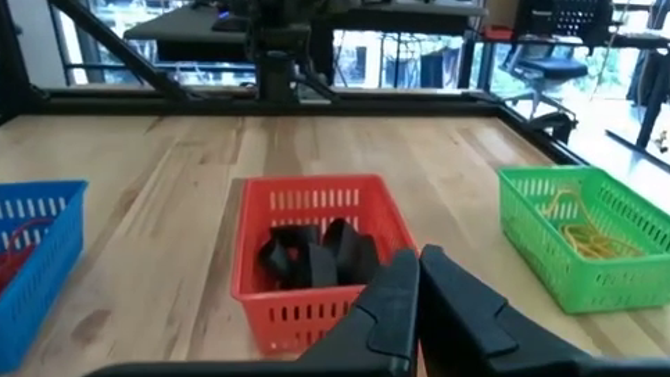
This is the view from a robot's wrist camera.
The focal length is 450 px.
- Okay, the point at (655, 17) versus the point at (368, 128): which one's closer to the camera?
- The point at (368, 128)
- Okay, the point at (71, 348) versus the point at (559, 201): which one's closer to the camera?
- The point at (71, 348)
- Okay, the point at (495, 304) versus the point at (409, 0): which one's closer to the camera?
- The point at (495, 304)
